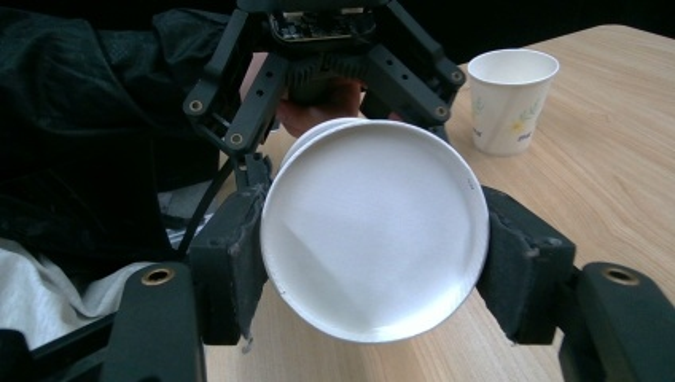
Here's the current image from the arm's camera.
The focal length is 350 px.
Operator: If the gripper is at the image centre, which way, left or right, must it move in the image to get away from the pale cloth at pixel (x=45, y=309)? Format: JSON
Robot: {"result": "right"}
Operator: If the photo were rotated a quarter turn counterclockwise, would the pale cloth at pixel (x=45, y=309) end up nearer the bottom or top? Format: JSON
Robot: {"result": "bottom"}
